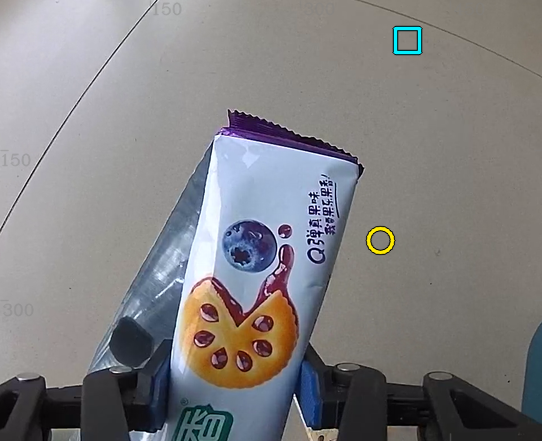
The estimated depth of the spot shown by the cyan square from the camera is 52 centimetres.
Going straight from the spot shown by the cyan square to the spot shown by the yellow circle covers 30 centimetres.
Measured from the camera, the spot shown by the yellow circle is 39 centimetres away.
